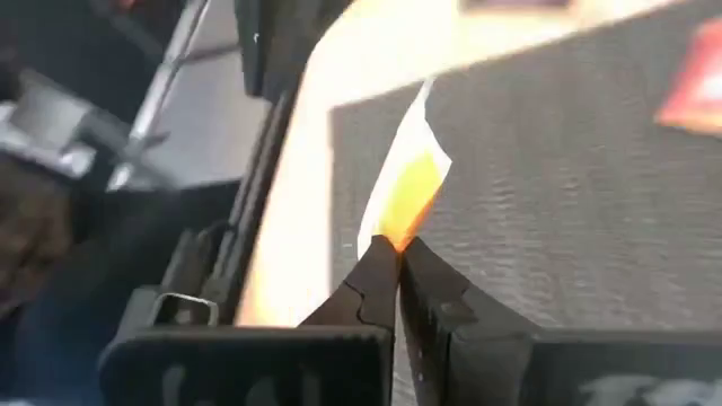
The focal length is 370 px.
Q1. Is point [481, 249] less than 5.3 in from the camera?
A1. no

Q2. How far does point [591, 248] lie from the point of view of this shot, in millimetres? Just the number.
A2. 180

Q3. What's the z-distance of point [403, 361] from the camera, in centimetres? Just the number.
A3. 19.6

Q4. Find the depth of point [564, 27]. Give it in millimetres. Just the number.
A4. 236

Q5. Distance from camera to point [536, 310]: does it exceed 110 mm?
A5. yes

